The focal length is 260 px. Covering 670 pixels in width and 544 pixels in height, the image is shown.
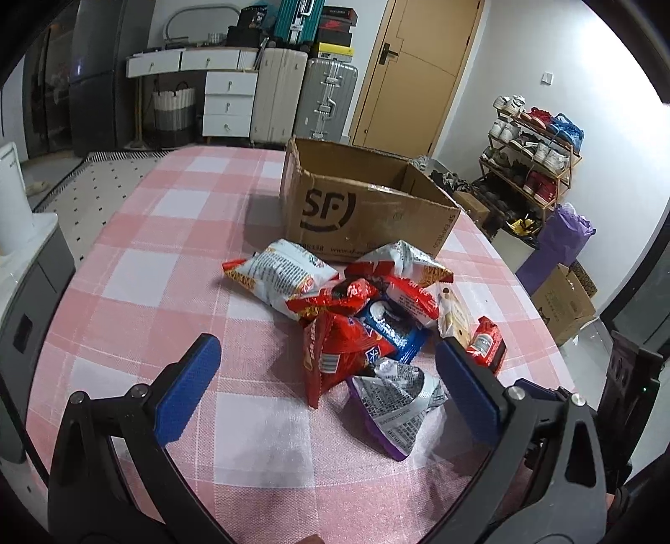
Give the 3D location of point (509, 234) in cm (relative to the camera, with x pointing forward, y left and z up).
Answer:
(143.5, -125.1, 24.3)

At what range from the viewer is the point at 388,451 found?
205mm

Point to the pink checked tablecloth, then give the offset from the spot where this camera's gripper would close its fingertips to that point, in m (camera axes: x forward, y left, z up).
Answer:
(176,268), offset (0.206, 0.218, 0.037)

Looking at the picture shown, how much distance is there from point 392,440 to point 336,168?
46.6cm

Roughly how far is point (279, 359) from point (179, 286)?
0.173 meters

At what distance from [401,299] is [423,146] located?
11.367ft

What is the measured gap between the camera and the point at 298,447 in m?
0.205

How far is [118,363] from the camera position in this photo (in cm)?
20.8

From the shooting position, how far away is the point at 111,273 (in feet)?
0.955

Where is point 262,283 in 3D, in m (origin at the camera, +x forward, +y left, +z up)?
(0.306, 0.075, -0.016)

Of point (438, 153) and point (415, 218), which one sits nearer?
point (415, 218)

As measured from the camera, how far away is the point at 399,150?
3.064 m

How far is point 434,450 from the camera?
217mm

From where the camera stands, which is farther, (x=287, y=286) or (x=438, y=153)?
(x=438, y=153)

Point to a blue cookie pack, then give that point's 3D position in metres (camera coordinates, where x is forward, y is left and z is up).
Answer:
[394, 327], at (0.290, -0.080, -0.066)

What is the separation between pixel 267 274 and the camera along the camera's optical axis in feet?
0.988

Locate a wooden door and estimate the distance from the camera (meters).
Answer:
[419, 71], 2.301 meters

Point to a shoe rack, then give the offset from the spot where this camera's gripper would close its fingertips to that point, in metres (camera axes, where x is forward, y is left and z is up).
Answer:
[532,159], offset (1.371, -1.722, 0.955)

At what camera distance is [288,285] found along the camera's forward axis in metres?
0.291

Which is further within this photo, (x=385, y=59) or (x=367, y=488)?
(x=385, y=59)

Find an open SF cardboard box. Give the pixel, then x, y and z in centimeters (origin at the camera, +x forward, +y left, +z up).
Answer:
(360, 209), at (33.6, -4.7, 8.0)

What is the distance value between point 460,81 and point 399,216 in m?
3.554

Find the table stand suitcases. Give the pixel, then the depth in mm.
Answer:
[322, 98], 1948 mm
